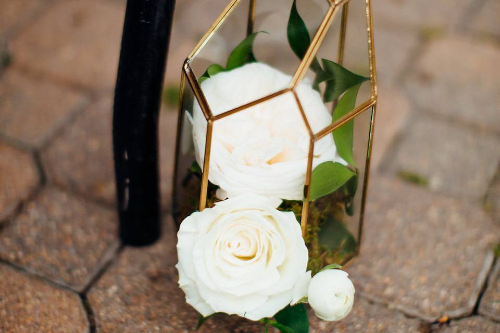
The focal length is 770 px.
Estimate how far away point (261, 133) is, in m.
0.515
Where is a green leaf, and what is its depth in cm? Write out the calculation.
Location: (347, 127)
Endpoints: (344, 159), (349, 88)
Span in pixels = sqrt((349 - 344)^2 + (159 - 88)^2) = 71 px
Physical span ≈ 5.0 cm
Distance = focal length * physical span / span in pixels = 770 * 5.0 / 71 = 54.2 cm
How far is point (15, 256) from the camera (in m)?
0.647
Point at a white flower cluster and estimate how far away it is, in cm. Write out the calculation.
Location: (255, 186)
Endpoints: (255, 63), (258, 319)
Span in pixels = sqrt((258 - 255)^2 + (319 - 63)^2) = 256 px
Physical span ≈ 16.9 cm
Distance = focal length * physical span / span in pixels = 770 * 16.9 / 256 = 50.8 cm
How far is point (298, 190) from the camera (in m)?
0.517
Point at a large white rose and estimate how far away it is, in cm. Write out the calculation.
Location: (261, 133)
Endpoints: (216, 75), (302, 197)
Span in pixels = sqrt((302 - 216)^2 + (197 - 75)^2) = 149 px
Physical span ≈ 10.1 cm
Distance = focal length * physical span / span in pixels = 770 * 10.1 / 149 = 52.2 cm
